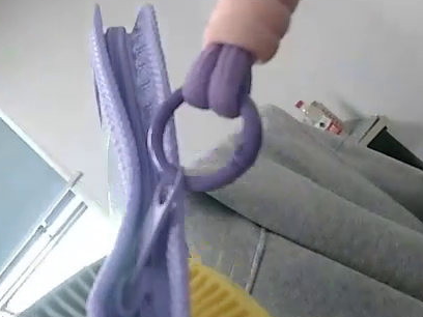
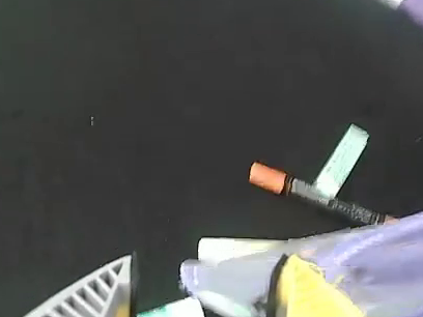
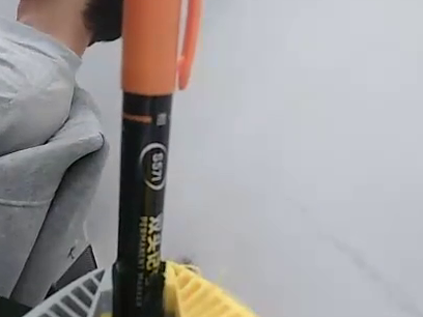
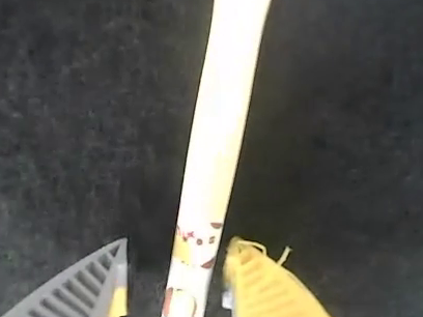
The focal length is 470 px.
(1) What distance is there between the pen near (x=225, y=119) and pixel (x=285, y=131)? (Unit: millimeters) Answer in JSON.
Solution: {"answer_mm": 22}
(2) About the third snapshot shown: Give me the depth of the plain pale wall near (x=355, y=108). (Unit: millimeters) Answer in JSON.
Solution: {"answer_mm": 804}
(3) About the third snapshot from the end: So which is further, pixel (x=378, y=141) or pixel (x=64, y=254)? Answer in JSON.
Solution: {"answer": "pixel (x=378, y=141)"}
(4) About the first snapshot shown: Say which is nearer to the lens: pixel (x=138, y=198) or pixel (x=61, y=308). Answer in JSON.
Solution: {"answer": "pixel (x=61, y=308)"}
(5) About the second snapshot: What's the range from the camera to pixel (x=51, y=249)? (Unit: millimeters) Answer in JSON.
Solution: {"answer_mm": 312}
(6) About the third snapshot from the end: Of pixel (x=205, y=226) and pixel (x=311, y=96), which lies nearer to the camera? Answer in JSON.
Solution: {"answer": "pixel (x=205, y=226)"}
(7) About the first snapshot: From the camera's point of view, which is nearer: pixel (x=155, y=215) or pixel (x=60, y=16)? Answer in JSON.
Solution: {"answer": "pixel (x=155, y=215)"}
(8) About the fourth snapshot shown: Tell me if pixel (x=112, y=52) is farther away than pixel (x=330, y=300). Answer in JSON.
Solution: {"answer": false}
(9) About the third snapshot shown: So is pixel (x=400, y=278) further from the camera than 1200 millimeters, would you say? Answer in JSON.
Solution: {"answer": false}
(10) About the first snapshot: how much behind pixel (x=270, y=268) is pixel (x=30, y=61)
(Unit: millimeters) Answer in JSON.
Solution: {"answer_mm": 1132}
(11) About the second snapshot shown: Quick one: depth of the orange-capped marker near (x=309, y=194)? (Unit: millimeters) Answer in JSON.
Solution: {"answer_mm": 356}
